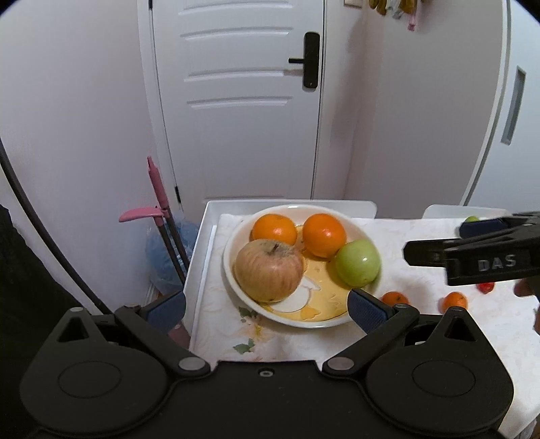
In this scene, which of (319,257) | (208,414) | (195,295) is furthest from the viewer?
(319,257)

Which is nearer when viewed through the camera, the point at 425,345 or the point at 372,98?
the point at 425,345

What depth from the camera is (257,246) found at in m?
0.26

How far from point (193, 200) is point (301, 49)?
99.5 centimetres

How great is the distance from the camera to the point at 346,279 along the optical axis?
0.28 metres

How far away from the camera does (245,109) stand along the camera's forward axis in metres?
1.07

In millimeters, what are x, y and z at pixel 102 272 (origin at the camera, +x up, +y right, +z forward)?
(-128, -567, 727)

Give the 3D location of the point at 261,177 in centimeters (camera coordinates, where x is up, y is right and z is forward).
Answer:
(30.9, -3.1, 132.6)

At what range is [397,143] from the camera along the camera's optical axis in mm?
760

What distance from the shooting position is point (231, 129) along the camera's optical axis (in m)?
1.14

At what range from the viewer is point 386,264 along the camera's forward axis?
33.2 cm

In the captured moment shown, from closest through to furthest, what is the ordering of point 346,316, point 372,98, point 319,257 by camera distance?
point 346,316 < point 319,257 < point 372,98

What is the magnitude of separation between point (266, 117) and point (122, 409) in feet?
4.00

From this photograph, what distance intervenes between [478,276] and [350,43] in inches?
45.97

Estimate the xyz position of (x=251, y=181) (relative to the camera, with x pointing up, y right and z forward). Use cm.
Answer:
(28.7, -8.5, 134.2)

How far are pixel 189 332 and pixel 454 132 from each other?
2.244 feet

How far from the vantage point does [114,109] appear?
0.73 m

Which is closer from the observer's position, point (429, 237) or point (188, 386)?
point (188, 386)

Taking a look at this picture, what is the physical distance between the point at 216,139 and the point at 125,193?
0.52 metres

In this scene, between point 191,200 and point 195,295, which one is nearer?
point 195,295

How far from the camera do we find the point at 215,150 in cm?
120.9

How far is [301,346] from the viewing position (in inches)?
9.76

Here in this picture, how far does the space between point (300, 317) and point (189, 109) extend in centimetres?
112.3
